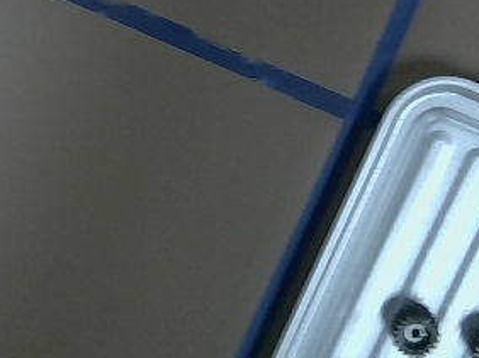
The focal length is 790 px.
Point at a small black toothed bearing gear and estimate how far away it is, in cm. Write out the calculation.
Position in the image: (413, 328)
Opposite edges: (413, 301), (413, 355)
Size in pixels = 355 − 301 = 54 px
Real size ≈ 2.4 cm
Distance = focal length × real size / size in pixels = 790 × 2.4 / 54 = 35.1 cm
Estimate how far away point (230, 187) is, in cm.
36.7
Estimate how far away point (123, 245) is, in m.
0.374
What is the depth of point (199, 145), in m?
0.365
